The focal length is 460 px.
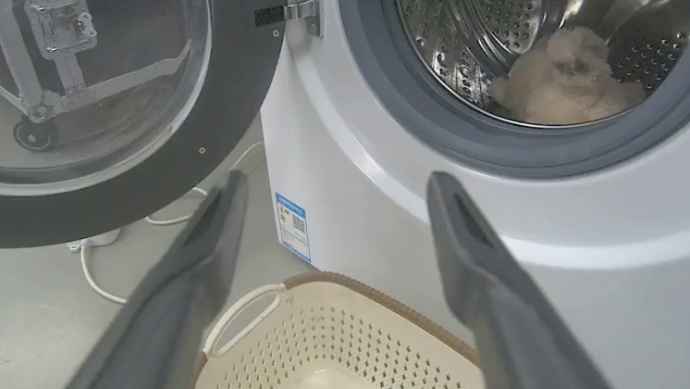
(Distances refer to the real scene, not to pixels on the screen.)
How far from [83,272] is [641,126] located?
2.749ft

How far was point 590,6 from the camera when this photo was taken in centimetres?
64.4

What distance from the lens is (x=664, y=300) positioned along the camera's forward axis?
0.367 m

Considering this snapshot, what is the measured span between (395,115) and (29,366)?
62.8 cm

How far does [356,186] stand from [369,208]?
32mm

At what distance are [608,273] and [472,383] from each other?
0.603 feet

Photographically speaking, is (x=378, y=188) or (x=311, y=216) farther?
(x=311, y=216)

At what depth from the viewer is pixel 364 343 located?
1.898ft

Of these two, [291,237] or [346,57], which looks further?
[291,237]

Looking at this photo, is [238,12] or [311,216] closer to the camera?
[238,12]

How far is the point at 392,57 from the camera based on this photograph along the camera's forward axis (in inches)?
19.30

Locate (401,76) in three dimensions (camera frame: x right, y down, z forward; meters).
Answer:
(0.062, -0.129, 0.491)

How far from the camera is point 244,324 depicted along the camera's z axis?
2.074ft

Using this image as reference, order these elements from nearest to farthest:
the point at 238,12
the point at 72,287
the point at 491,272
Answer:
the point at 491,272, the point at 238,12, the point at 72,287

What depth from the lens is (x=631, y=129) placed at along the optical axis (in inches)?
13.33

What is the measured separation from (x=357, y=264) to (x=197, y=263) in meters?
0.566

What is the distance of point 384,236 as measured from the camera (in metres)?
0.572

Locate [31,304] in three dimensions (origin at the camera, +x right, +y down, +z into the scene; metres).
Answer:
(-0.520, 0.183, 0.731)

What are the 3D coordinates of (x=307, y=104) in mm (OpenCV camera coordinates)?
(-47, -112, 555)

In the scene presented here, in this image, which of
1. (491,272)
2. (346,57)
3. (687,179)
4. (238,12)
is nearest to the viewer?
(491,272)

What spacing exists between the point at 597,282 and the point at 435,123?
0.204 m

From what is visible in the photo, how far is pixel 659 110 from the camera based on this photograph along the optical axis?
0.318 meters

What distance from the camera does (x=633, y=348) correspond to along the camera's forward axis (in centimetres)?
40.6
